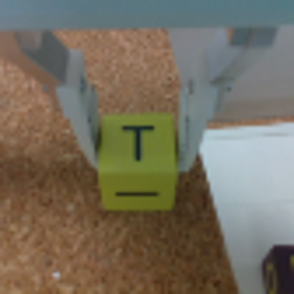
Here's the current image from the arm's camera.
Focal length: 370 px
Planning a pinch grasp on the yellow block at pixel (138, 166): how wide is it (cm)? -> around 3.3 cm
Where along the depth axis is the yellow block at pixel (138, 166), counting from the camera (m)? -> around 0.157 m
